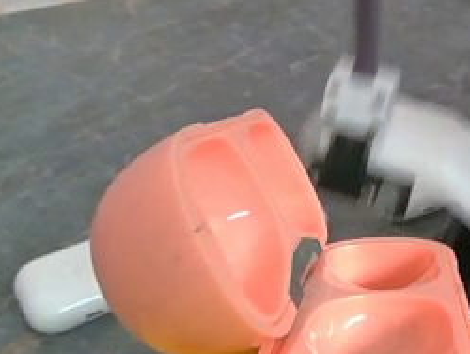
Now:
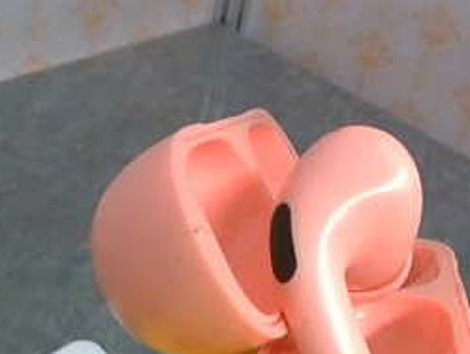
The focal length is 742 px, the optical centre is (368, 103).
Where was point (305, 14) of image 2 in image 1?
out of view
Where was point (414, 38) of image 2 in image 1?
out of view
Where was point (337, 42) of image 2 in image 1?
out of view
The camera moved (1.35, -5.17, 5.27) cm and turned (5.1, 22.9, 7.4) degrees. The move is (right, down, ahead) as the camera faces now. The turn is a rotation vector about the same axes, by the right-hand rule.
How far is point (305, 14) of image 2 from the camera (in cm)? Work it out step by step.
Same point in image 1: out of view, so can't triangulate
Estimated depth ≈ 90.6 cm
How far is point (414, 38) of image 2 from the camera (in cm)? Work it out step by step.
Same point in image 1: out of view, so can't triangulate
Estimated depth ≈ 84.0 cm
